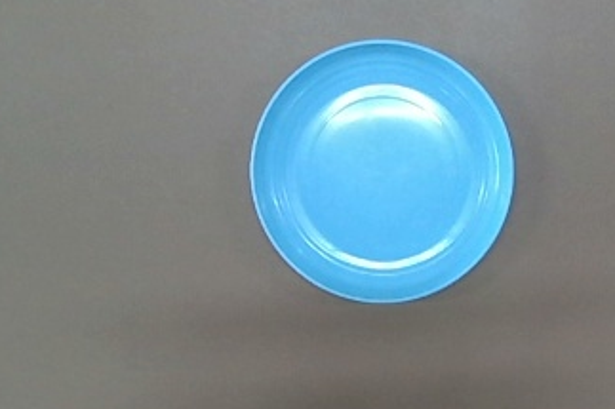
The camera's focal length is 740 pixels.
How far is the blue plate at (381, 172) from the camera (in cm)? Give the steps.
True size ~ 19.7 cm
Edges: (250, 171), (513, 171)
Size in pixels = 513 - 250 = 263 px
Distance = focal length * true size / size in pixels = 740 * 19.7 / 263 = 55.4 cm
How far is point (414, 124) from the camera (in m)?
0.565
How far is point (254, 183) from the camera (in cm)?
55.1
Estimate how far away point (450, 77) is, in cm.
54.9
